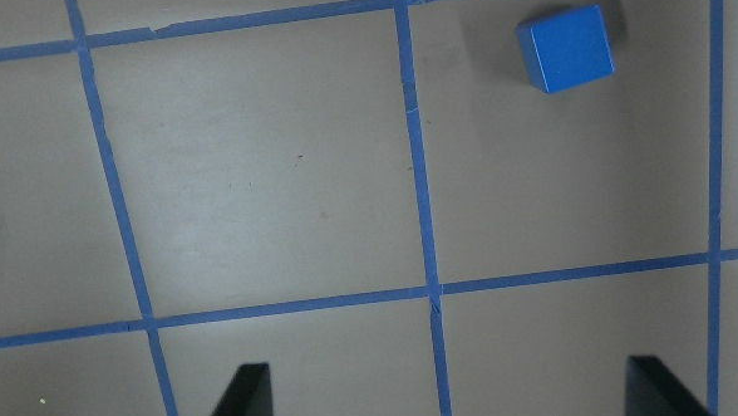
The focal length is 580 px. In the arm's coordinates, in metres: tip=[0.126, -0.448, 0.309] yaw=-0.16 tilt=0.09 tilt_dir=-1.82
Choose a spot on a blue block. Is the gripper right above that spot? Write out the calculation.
Blue block: at (565, 48)
Spot straight below the gripper: (420, 165)
Gap right in the image: about 0.099 m
Gap up in the image: about 0.091 m
Image right, in the arm's axes = (cos(yaw), sin(yaw)) = (cos(-0.16), sin(-0.16)) = (0.987, -0.159)
Image up, in the arm's axes = (-sin(yaw), cos(yaw)) = (0.159, 0.987)
Move = gap right * image right + gap up * image up = 0.099 * (0.987, -0.159) + 0.091 * (0.159, 0.987) = (0.112, 0.074) m
New position = tip + move = (0.126, -0.448) + (0.112, 0.074) = (0.238, -0.374) m
Length of the move = sqrt(0.112^2 + 0.074^2) = 0.134 m
Lined up (within 0.02 m)? 0.134 >= 0.02, so no
